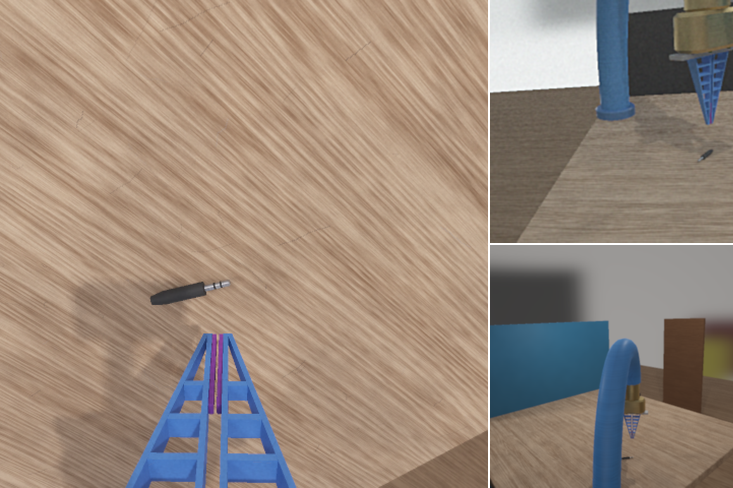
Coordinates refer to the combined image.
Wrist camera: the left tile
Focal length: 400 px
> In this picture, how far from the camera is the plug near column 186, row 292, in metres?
0.206 metres or so.
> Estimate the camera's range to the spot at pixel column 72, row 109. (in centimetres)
The spot at pixel column 72, row 109 sits about 16.6 centimetres away.
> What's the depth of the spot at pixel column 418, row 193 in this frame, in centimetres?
Maybe 19.1 centimetres.
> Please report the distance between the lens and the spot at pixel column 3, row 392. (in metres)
Around 0.247 metres.
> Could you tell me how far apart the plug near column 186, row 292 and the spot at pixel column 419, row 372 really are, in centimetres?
They're about 15.1 centimetres apart.
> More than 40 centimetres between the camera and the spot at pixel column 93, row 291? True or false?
False
